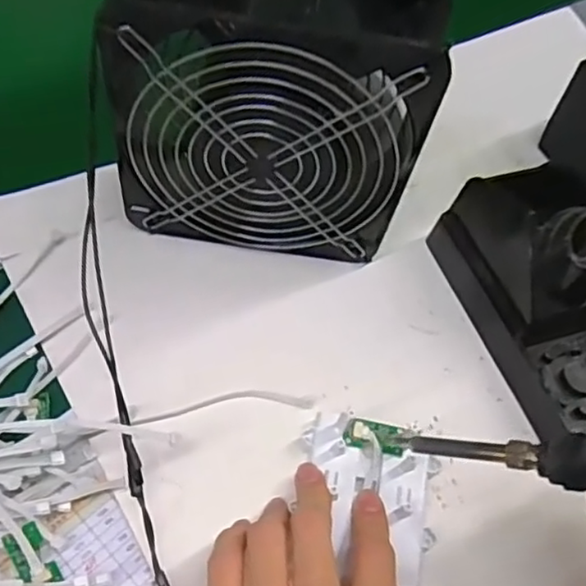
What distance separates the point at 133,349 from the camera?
355 millimetres

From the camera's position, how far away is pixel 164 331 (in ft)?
1.212

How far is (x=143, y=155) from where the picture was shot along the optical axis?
0.339 meters

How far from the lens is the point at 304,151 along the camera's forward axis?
1.078ft

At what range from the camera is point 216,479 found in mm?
312

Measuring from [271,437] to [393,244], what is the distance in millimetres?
156

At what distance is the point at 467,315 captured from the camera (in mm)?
390

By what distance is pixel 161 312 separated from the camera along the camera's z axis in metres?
0.375

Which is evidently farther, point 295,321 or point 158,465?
point 295,321

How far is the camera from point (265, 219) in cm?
37.3

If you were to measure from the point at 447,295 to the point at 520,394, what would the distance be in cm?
7.3

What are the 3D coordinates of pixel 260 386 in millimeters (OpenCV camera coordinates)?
(-18, 52, 359)

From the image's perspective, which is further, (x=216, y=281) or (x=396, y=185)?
(x=216, y=281)

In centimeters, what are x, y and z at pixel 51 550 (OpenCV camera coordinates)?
(-11.2, 11.9, 28.0)

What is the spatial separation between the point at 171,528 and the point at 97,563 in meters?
0.038

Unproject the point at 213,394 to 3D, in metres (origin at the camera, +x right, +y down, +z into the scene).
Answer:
(-0.044, 0.056, 0.352)

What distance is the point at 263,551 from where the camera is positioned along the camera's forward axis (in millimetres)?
254

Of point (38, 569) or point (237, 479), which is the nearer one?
point (38, 569)

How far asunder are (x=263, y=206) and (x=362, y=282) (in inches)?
3.18

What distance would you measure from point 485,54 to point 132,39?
35.8cm

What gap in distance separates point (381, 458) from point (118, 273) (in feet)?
0.600

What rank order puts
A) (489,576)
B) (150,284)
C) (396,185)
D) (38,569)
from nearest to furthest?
(38,569), (489,576), (396,185), (150,284)

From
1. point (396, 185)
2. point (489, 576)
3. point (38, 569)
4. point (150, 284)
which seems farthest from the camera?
point (150, 284)
